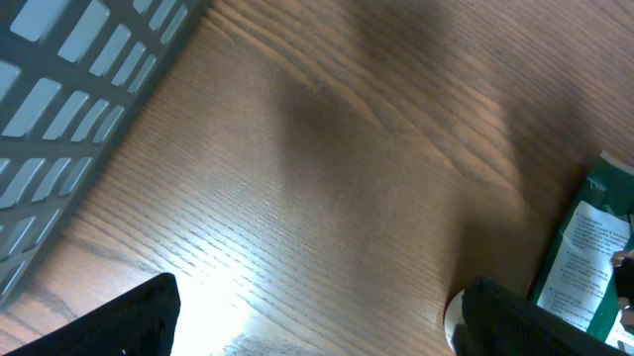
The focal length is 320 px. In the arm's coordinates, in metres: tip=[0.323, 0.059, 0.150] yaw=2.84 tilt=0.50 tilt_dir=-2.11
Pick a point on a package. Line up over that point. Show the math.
Package: at (576, 290)
Where the gripper would land: (292, 225)
Error right in the picture: about 0.234 m
Error up in the picture: about -0.052 m
Picture right, in the arm's axes = (cos(yaw), sin(yaw)) = (cos(2.84), sin(2.84)) = (-0.955, 0.297)
Picture up, in the arm's axes = (-sin(yaw), cos(yaw)) = (-0.297, -0.955)
Move = error right * picture right + error up * picture up = 0.234 * (-0.955, 0.297) + (-0.052) * (-0.297, -0.955) = (-0.208, 0.119) m
Target = tip + move = (0.323, 0.059) + (-0.208, 0.119) = (0.115, 0.178) m
Distance to move = sqrt((-0.208)^2 + 0.119^2) = 0.240 m
Already lined up (within 0.02 m)? 0.240 >= 0.02, so no
